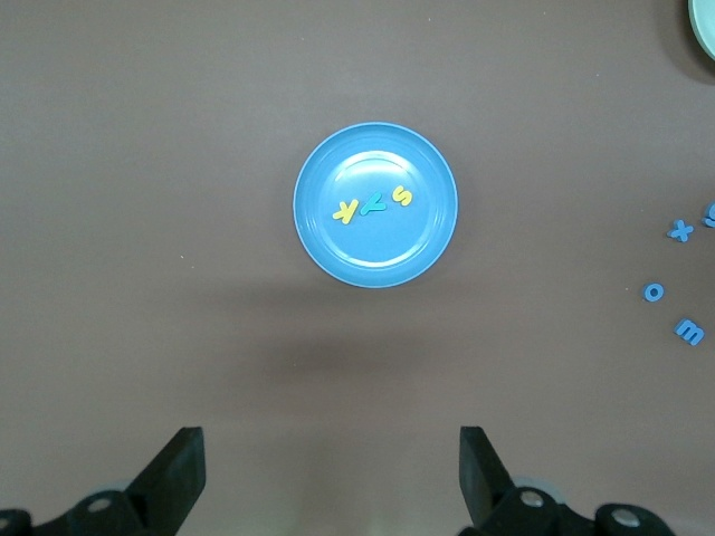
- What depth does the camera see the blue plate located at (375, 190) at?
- 0.532 meters
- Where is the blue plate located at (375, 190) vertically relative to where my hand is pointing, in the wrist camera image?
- Up by 0.131 meters
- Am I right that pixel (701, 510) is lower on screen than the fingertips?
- Yes
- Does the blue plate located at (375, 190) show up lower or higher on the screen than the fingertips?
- Higher
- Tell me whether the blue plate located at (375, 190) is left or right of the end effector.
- Right
